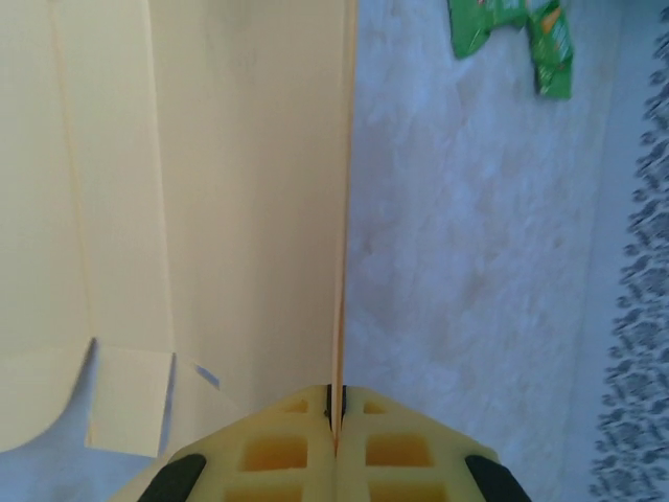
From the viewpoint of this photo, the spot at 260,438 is 7 centimeters away.
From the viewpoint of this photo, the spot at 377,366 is 30 centimeters away.
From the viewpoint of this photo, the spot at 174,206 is 20 centimeters away.
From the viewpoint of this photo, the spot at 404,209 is 29 centimeters away.
